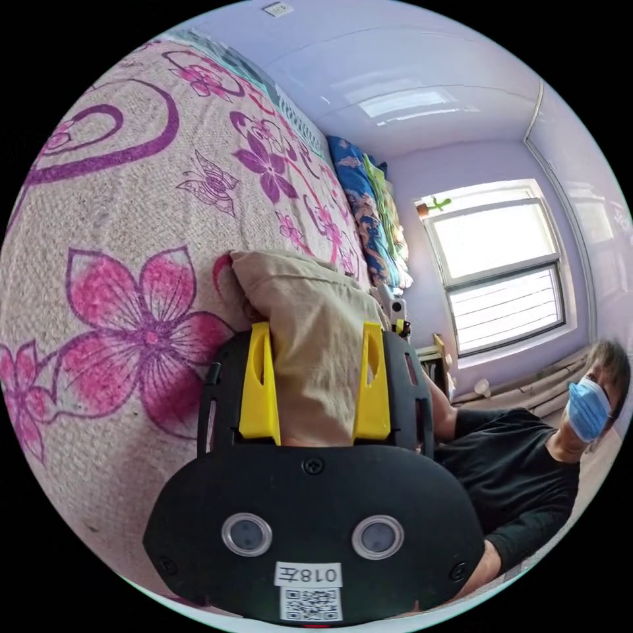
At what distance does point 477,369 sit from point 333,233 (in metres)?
1.597

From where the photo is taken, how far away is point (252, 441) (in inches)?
2.36

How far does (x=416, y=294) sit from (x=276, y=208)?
142.2 cm

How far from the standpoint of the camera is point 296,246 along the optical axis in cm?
25.6

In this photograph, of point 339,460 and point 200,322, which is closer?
point 339,460

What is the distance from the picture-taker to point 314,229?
1.133 ft

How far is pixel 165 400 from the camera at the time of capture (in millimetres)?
75

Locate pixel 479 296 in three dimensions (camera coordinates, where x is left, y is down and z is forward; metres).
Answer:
(-1.435, -0.224, 1.269)

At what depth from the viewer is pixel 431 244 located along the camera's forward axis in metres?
1.278

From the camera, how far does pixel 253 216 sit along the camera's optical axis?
18.3 cm

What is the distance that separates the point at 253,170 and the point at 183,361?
10.01 inches

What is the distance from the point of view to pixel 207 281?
120 mm

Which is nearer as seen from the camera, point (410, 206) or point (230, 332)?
point (230, 332)

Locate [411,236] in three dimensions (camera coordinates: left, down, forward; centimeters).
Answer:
(-75.7, -69.3, 130.4)

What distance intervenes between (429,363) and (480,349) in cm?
86.5

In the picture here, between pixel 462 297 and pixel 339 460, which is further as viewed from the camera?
pixel 462 297

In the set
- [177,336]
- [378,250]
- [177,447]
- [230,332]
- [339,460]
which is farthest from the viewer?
[378,250]

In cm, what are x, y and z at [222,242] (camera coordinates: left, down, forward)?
(8.2, -6.8, 13.9)

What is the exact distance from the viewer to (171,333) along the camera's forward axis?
89mm

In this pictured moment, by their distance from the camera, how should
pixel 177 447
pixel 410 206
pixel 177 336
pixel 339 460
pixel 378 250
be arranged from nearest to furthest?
1. pixel 339 460
2. pixel 177 447
3. pixel 177 336
4. pixel 378 250
5. pixel 410 206

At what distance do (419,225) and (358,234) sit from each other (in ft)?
2.701

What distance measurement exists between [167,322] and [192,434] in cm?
6.8

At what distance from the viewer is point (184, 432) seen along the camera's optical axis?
7.7cm
